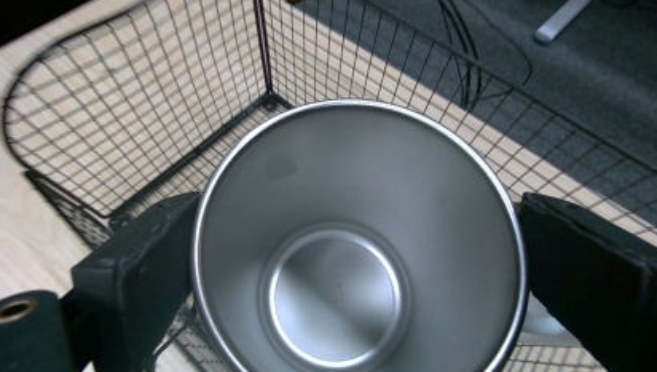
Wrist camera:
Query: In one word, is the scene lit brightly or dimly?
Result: Dimly
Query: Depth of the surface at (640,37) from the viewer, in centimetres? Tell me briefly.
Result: The surface at (640,37) lies at roughly 147.0 centimetres from the camera.
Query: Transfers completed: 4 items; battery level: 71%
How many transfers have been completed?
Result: 4 items
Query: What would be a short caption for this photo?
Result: Metal cup above a wire basket
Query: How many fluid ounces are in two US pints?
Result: There are 32 US fluid ounces in two US pints.
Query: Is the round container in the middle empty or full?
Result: Empty
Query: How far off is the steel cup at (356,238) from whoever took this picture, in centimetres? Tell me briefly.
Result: The steel cup at (356,238) has a depth from the camera of 11.9 centimetres.
